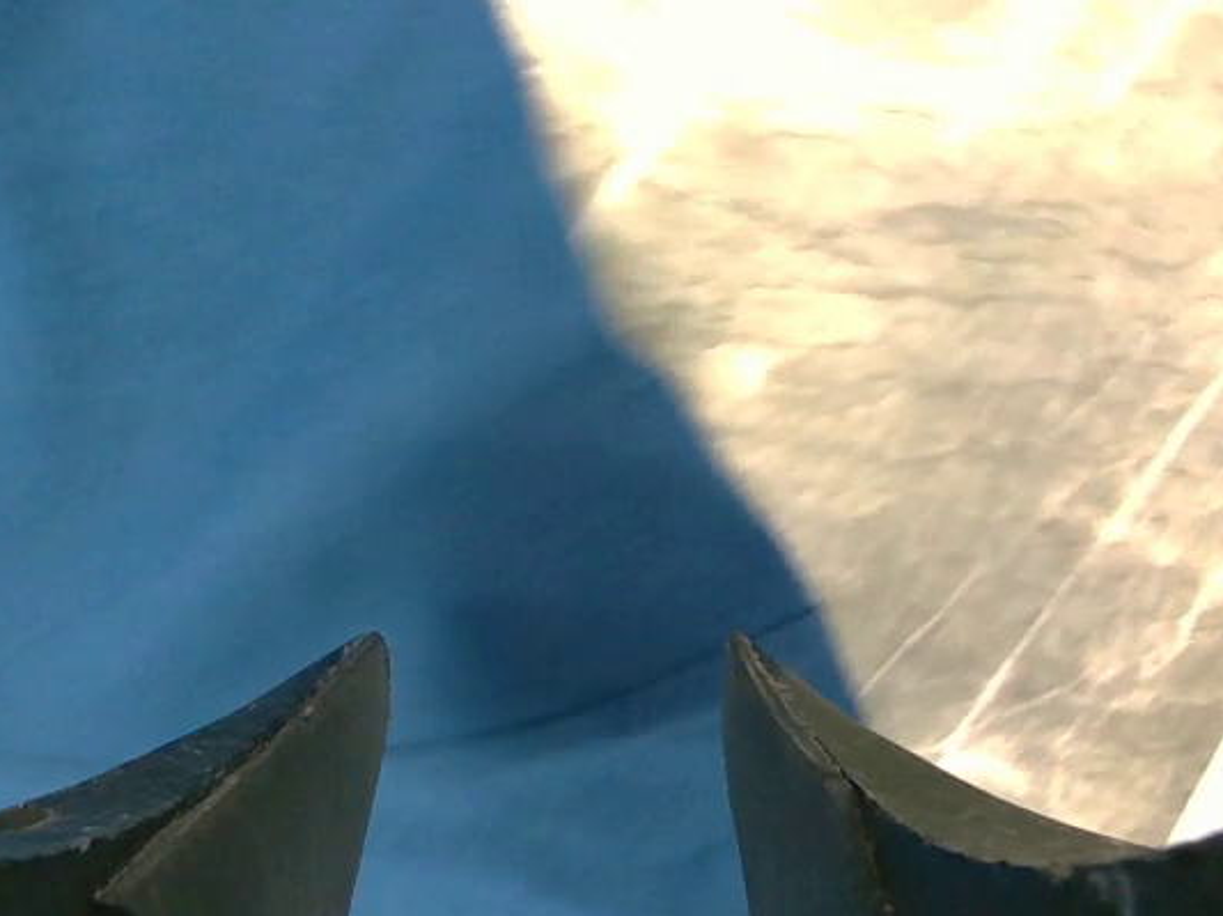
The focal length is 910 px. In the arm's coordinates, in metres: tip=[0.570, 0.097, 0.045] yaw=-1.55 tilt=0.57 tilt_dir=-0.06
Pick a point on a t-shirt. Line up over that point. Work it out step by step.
T-shirt: pixel (177, 345)
Spot straight below the gripper: (549, 609)
Offset right in the picture ≈ -0.061 m
Offset up in the picture ≈ 0.050 m
Picture right, in the arm's axes = (cos(yaw), sin(yaw)) = (cos(-1.55), sin(-1.55)) = (0.021, -1.000)
Picture up, in the arm's axes = (-sin(yaw), cos(yaw)) = (1.000, 0.021)
Move = offset right × picture right + offset up × picture up = -0.061 × (0.021, -1.000) + 0.050 × (1.000, 0.021) = (0.049, 0.062) m
New position = tip + move = (0.570, 0.097) + (0.049, 0.062) = (0.619, 0.159) m
Length of the move = √(0.049² + 0.062²) = 0.079 m
Lined up before moving (within 0.02 m)? 0.079 ≥ 0.02, so no
